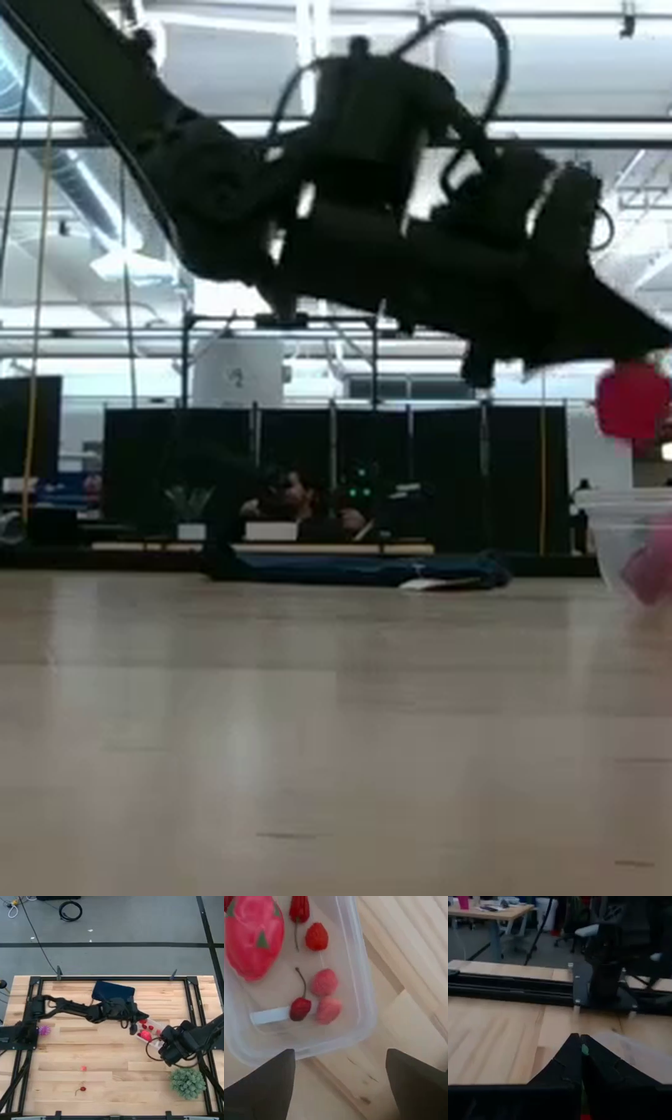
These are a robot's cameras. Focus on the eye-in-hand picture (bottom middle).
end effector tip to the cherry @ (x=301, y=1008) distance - 10 centimeters.
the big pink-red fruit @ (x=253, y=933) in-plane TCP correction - 6 centimeters to the left and 6 centimeters up.
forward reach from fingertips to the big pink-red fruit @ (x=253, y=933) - 8 centimeters.
